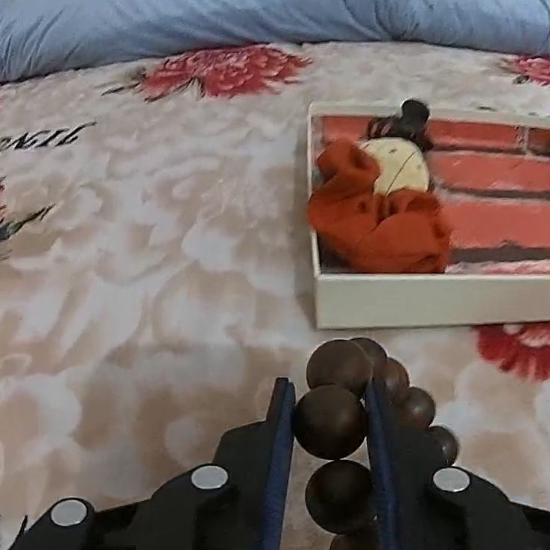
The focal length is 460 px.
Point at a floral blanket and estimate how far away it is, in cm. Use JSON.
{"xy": [36, 299], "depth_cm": 24.5}
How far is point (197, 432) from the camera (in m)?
0.187
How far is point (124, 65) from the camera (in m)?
0.673
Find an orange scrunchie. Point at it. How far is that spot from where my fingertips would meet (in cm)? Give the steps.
Where the fingertips would meet: pixel (327, 398), depth ≈ 13.1 cm
Orange scrunchie: pixel (396, 232), depth ≈ 22.7 cm
Ahead = object depth - fingertip depth = 22.7 - 13.1 = 9.6 cm
Right of the fingertips ≈ 3.4 cm
Down from the fingertips ≈ -5.7 cm
Total distance = sqrt(ahead^2 + right^2 + down^2) = sqrt(9.6^2 + 3.4^2 + (-5.7)^2) = 11.7 cm
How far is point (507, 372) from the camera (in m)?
0.215
